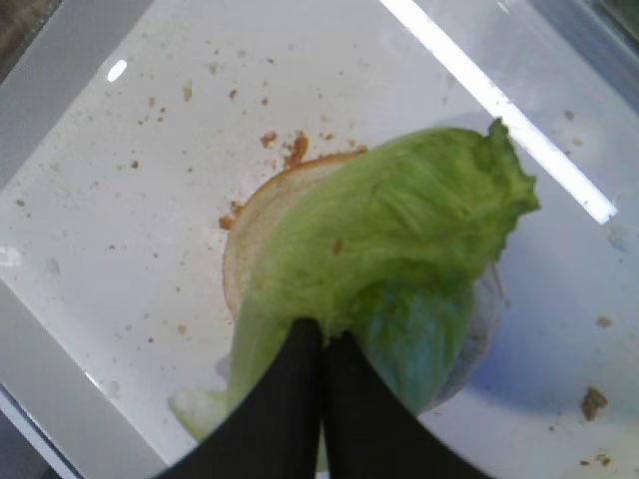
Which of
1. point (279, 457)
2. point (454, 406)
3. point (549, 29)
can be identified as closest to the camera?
point (279, 457)

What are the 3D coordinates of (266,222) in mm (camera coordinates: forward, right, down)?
(159, -18, -1)

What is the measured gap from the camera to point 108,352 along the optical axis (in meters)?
0.198

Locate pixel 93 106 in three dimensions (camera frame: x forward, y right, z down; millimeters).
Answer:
(183, -85, -44)

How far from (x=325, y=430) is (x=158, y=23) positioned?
0.481 feet

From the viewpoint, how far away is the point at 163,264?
7.34 inches

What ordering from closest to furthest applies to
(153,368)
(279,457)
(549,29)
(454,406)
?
1. (279,457)
2. (549,29)
3. (454,406)
4. (153,368)

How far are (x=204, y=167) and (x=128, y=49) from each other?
0.164 feet

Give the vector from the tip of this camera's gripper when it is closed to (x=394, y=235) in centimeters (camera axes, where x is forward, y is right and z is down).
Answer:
(0.2, 1.8, -3.0)

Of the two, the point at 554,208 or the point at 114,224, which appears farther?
the point at 114,224

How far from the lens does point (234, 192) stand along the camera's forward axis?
6.94 inches

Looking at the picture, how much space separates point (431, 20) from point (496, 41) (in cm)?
2.1

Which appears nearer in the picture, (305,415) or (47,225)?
(305,415)

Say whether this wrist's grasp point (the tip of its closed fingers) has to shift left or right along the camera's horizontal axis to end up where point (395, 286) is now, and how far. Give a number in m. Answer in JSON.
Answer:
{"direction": "right", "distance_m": 0.018}

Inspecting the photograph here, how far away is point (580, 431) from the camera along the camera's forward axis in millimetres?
164

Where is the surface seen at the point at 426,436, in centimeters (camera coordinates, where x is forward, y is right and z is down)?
(7.1, 1.5, 3.1)

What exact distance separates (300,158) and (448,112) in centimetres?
5.2

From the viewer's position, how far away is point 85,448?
185mm

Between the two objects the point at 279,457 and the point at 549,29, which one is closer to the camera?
the point at 279,457

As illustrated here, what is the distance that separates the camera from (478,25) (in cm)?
15.3

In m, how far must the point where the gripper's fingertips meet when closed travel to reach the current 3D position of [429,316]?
0.030

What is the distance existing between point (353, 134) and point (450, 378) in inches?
3.43

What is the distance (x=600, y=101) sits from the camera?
5.85 inches

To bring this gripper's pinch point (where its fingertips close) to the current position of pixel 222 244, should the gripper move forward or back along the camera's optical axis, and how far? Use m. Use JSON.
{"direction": "forward", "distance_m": 0.061}

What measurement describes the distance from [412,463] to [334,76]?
128mm

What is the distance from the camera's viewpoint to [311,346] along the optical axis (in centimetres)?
10.1

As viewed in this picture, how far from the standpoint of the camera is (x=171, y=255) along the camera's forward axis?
0.185m
